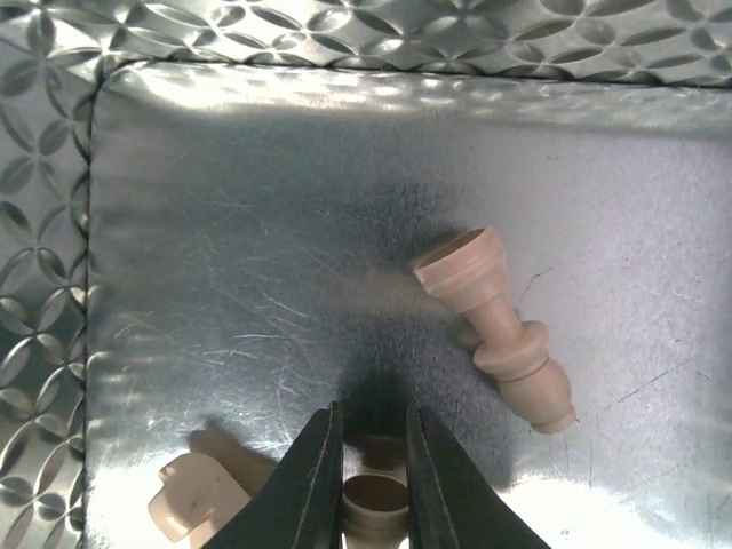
How far back from the lens is the surface at (725,341)? The range from the camera to the surface at (725,341) is 9.3 cm.
What depth does the camera see the surface at (547,285) at? The camera depth at the surface at (547,285) is 9.5 cm.
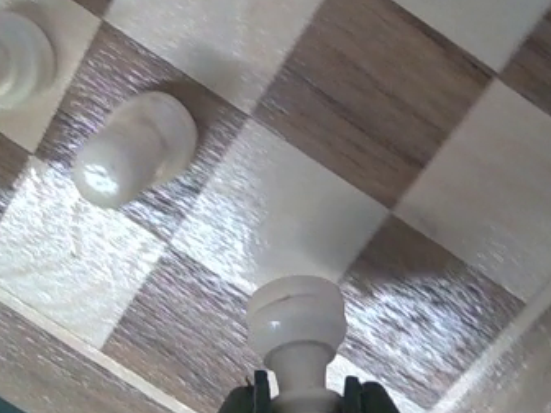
How far back from the lens is the surface at (522,17)? The range from the camera to the surface at (522,17) is 10.1 cm.
What depth does the camera see the surface at (138,17) at? The camera depth at the surface at (138,17) is 11.0 cm.
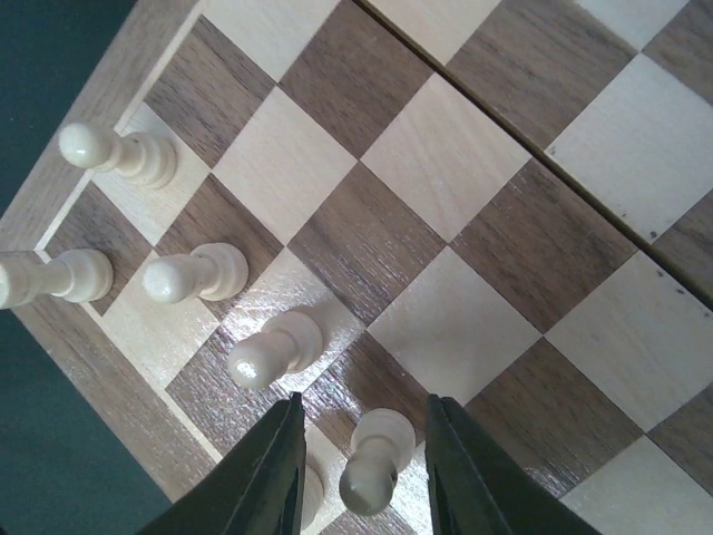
How far back from the lens is the surface at (164,349)? The range from the camera to the surface at (164,349) is 13.0 cm.
What depth does the camera see the surface at (547,348) at? The camera depth at the surface at (547,348) is 10.1 cm.
